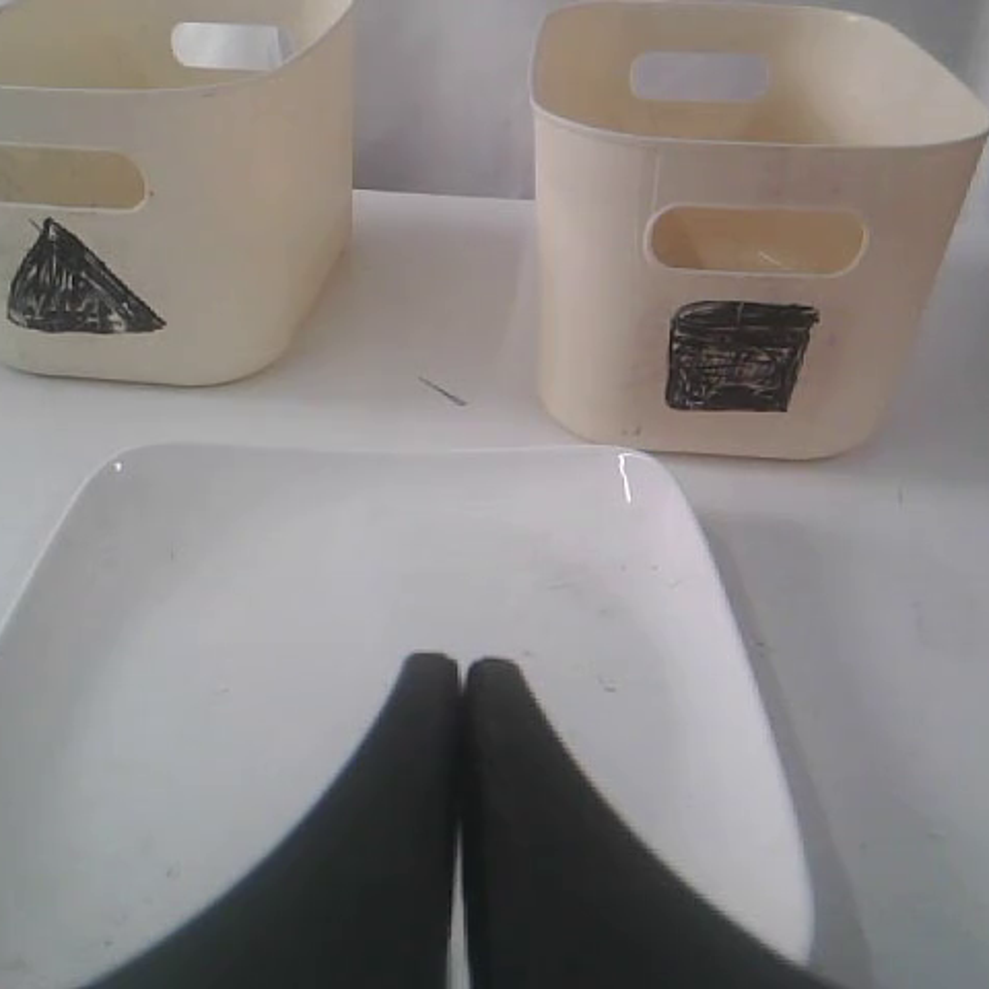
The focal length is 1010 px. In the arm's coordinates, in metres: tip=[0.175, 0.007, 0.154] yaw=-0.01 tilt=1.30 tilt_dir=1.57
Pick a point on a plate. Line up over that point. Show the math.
Plate: pixel (279, 598)
Going straight down, the gripper lands: below the image
Gap right in the image: about -0.074 m
Gap up in the image: about 0.206 m
Image right, in the arm's axes = (cos(yaw), sin(yaw)) = (cos(-0.01), sin(-0.01)) = (1.000, -0.010)
Image up, in the arm's axes = (-sin(yaw), cos(yaw)) = (0.010, 1.000)
Move = gap right * image right + gap up * image up = -0.074 * (1.000, -0.010) + 0.206 * (0.010, 1.000) = (-0.072, 0.207) m
Goal = tip + move = (0.175, 0.007) + (-0.072, 0.207) = (0.103, 0.214) m
Length of the move = sqrt((-0.072)^2 + 0.207^2) = 0.219 m
Lined up to begin with (within 0.02 m)? 0.219 >= 0.02, so no
